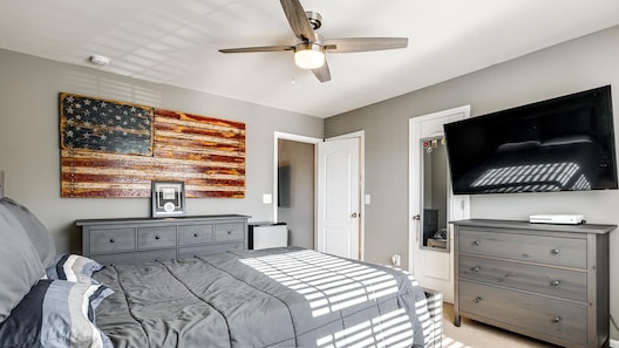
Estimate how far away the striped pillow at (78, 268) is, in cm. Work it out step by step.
Edge pixels: (52, 264), (101, 269)
Physical span ≈ 27.9 cm
Apparent span = √((101 - 52)² + (269 - 264)²) = 49 px
Focal length ≈ 310 px
Depth = focal length · physical span / apparent span = 310 · 27.9 / 49 = 176.5 cm
